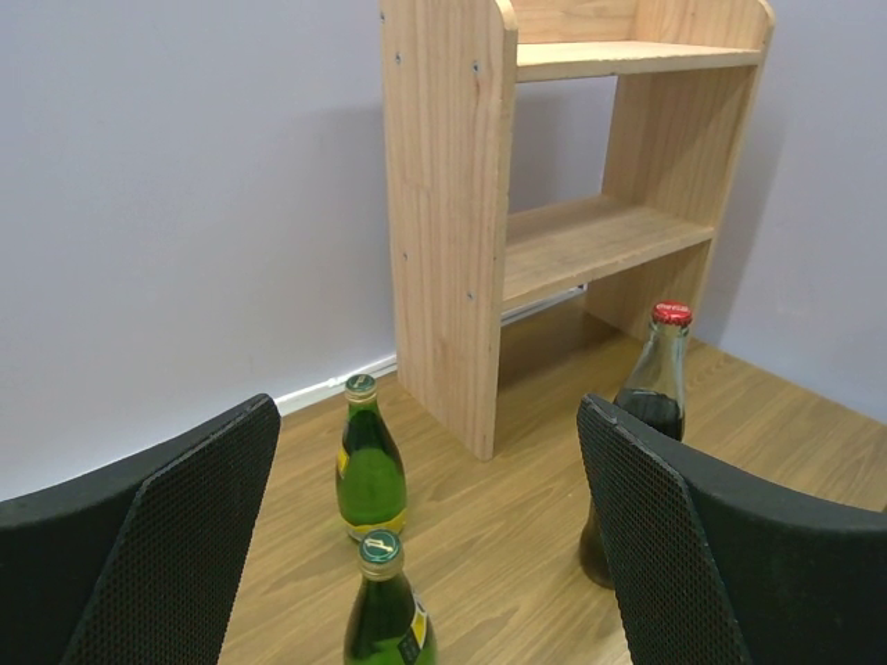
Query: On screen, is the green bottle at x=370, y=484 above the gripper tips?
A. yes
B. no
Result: B
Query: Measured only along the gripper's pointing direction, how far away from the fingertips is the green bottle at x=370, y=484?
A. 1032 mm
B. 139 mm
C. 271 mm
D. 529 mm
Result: B
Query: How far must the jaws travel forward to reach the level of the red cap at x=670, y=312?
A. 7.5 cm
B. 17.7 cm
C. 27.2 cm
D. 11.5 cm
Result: B
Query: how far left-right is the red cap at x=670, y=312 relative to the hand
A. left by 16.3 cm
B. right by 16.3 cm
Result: B
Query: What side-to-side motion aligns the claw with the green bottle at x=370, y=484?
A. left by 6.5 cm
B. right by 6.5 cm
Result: A
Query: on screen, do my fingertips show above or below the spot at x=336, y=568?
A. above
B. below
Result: A
